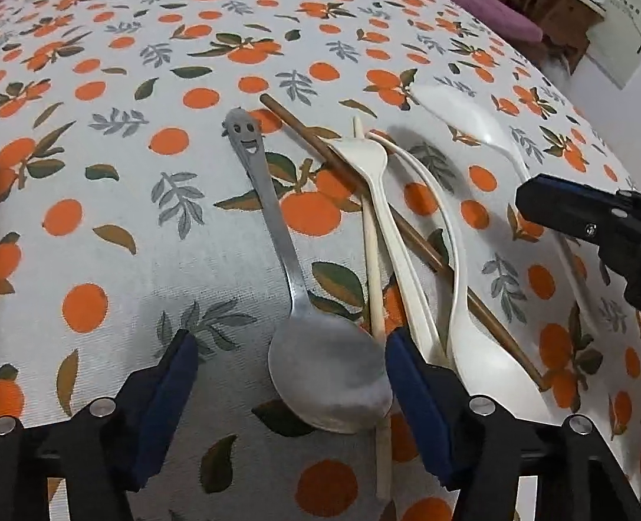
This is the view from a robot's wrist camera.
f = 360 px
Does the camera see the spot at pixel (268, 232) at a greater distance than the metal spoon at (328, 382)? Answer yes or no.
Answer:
Yes.
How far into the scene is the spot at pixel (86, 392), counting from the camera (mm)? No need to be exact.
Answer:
106 mm.
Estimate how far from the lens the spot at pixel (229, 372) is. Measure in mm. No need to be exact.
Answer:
122 mm.
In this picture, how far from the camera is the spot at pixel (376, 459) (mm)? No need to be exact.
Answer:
116 mm.
